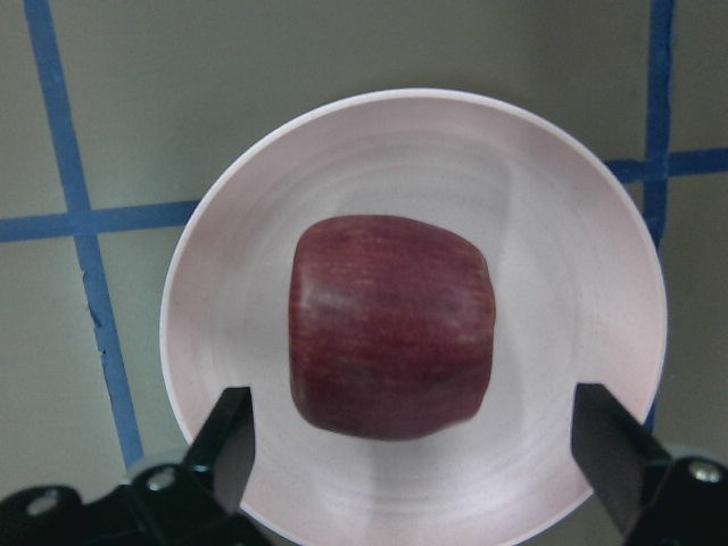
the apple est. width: 6.1 cm
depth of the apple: 15.3 cm
